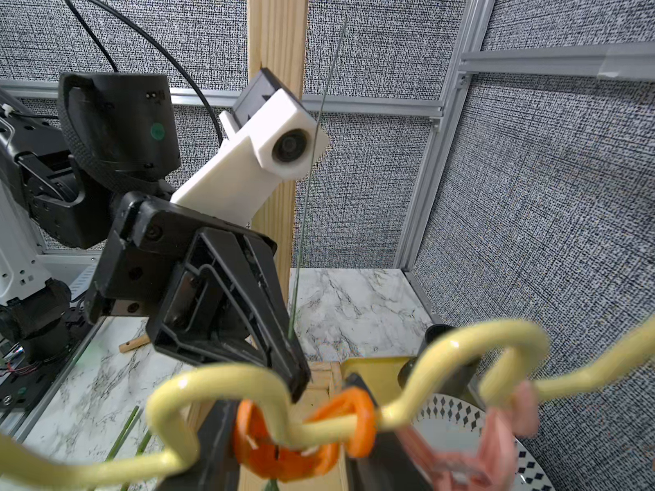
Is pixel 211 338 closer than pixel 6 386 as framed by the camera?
Yes

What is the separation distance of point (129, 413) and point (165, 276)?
41.9 cm

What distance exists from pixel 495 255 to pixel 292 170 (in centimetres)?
53.9

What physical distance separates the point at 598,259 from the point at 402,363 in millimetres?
318

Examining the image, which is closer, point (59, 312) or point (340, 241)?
point (59, 312)

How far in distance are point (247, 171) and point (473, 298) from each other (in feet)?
1.973

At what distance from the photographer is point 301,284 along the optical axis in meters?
0.709

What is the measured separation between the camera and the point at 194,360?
0.413 feet

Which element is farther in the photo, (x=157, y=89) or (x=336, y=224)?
(x=336, y=224)

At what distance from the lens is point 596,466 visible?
1.286ft

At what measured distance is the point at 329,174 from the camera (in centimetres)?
70.2

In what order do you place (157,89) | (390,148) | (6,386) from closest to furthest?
(157,89) → (6,386) → (390,148)

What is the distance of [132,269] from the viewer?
0.121 m

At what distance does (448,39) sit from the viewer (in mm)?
591

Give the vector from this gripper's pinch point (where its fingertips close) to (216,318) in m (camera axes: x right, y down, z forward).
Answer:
(-0.047, -0.013, 0.043)

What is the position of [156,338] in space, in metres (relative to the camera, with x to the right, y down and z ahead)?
(-0.085, 0.044, 0.128)

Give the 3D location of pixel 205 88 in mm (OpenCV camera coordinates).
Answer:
(-265, -317, 558)

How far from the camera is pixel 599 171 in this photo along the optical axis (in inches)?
15.61

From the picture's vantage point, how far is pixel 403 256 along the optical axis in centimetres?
82.4

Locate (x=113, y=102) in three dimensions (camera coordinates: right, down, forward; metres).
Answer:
(-0.124, -0.077, 0.143)

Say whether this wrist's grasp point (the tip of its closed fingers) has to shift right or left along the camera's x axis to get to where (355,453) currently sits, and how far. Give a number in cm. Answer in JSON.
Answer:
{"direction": "right", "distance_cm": 1.8}

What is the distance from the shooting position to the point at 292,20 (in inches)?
8.13

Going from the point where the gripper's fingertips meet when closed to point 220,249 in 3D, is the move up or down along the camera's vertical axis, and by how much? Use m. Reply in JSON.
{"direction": "up", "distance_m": 0.047}

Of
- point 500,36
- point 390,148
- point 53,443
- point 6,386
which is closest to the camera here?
point 53,443

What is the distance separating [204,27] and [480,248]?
0.691 meters

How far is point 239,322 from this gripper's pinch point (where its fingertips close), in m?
0.053
